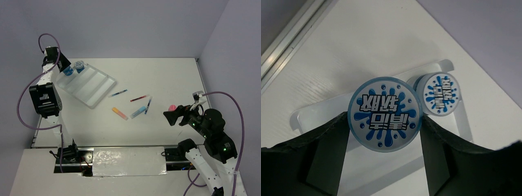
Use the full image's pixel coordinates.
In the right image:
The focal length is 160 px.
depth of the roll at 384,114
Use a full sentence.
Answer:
The camera sees the roll at 384,114 at a depth of 13.3 centimetres.
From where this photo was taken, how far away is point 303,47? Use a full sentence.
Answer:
From the viewpoint of this photo, point 303,47 is 23.2 centimetres away.
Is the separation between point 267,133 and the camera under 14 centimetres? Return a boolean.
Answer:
false
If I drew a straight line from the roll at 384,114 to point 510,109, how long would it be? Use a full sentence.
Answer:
Between the roll at 384,114 and point 510,109, the distance is 36.9 centimetres.
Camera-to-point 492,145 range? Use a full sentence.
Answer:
Relative to the camera, point 492,145 sits at a depth of 35.7 centimetres.
